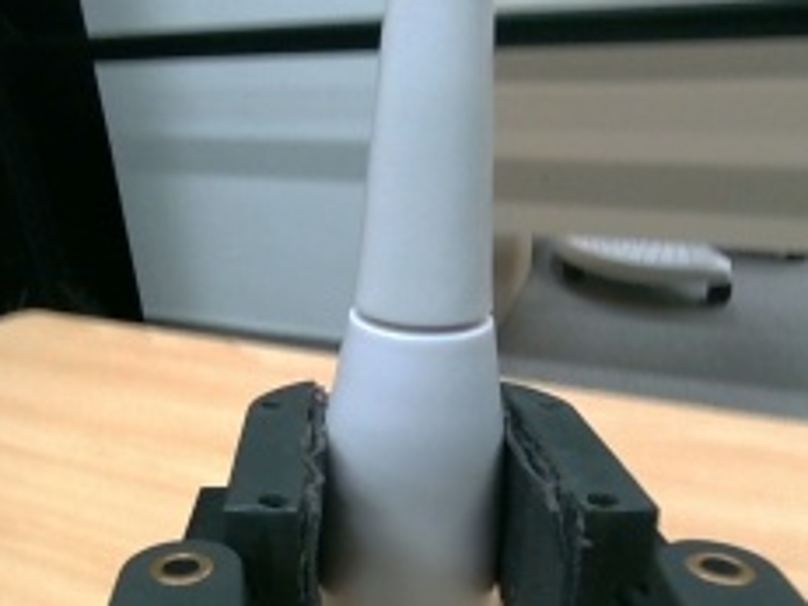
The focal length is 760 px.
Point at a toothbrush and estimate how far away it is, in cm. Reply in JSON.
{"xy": [414, 408], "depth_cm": 8.8}
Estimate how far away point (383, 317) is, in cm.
8.8
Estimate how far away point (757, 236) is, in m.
1.158
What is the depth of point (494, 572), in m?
0.101
